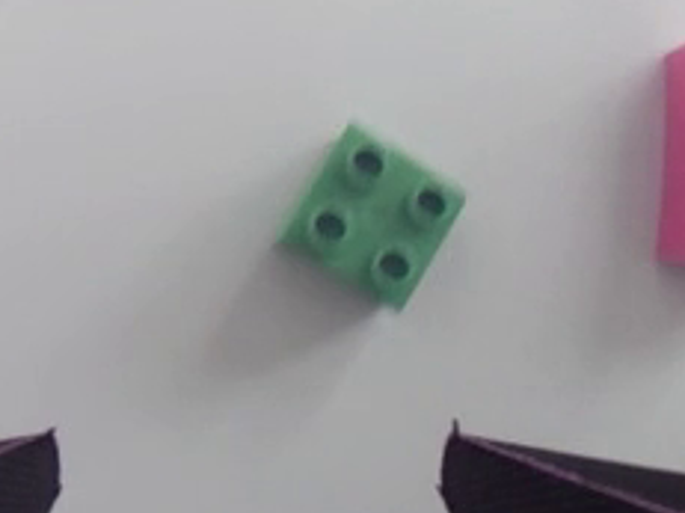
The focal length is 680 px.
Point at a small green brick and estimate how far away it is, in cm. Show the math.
Location: (378, 214)
Edges: (313, 180), (435, 254)
Size in pixels = √((435 − 313)² + (254 − 180)²) = 143 px
Physical size ≈ 3.1 cm
Depth = focal length × physical size / size in pixels = 680 × 3.1 / 143 = 14.7 cm
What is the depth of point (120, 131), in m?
0.161
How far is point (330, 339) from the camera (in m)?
0.162
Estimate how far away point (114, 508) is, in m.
0.163
